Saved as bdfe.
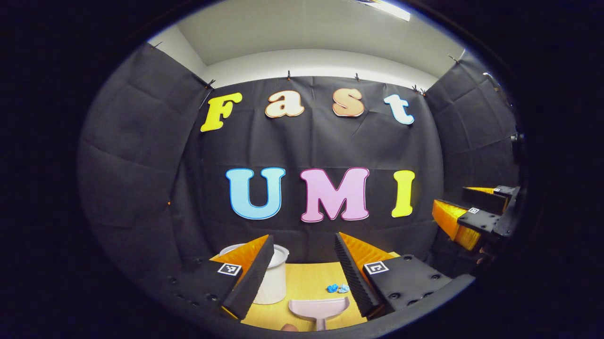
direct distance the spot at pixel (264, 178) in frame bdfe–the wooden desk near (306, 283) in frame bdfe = 576 mm
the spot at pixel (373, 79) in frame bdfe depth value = 775 mm
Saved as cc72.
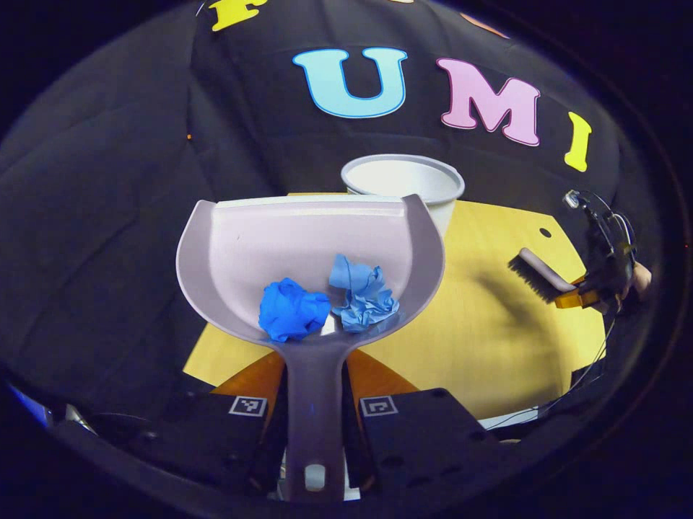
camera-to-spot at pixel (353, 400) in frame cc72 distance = 79 mm
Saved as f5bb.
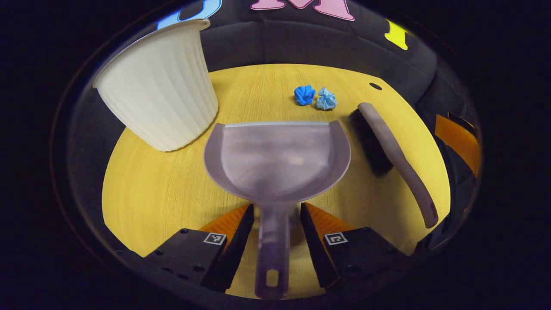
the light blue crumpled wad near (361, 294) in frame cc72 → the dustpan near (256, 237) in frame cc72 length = 94 mm
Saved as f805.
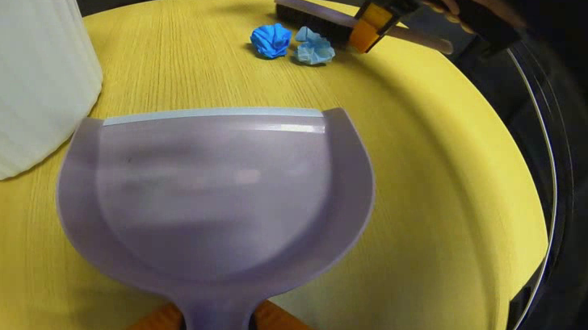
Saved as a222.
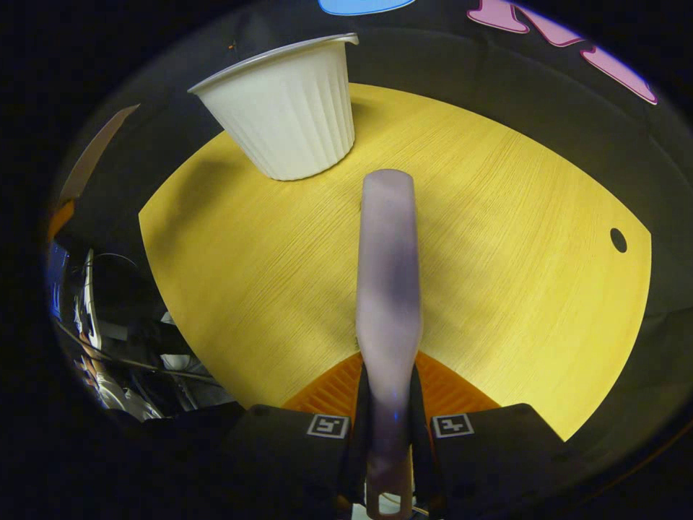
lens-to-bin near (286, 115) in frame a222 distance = 168 mm
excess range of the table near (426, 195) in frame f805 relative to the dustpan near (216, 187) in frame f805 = 57 mm
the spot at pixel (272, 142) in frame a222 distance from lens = 198 mm
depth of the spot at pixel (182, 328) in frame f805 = 83 mm
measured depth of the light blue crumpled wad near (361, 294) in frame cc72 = 152 mm
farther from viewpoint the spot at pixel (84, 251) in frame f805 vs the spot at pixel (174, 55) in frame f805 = the spot at pixel (174, 55) in frame f805
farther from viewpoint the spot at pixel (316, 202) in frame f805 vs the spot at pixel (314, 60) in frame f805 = the spot at pixel (314, 60) in frame f805
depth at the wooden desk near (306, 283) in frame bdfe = 480 mm
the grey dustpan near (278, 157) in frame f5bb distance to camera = 179 mm
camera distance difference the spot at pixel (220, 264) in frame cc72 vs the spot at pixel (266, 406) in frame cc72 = 93 mm
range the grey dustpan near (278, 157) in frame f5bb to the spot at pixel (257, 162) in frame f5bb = 28 mm
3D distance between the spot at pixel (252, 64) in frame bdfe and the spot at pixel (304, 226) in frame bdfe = 1269 mm
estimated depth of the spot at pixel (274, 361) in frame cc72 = 109 mm
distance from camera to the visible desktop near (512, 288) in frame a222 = 173 mm
